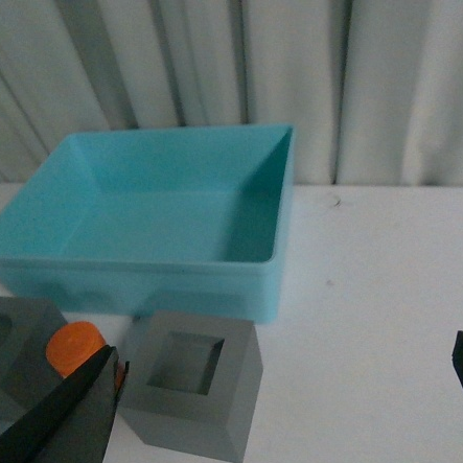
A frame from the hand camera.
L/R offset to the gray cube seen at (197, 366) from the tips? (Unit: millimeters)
Approximately 39 millimeters left.

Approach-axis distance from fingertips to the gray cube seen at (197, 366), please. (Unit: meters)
It's 0.165 meters.

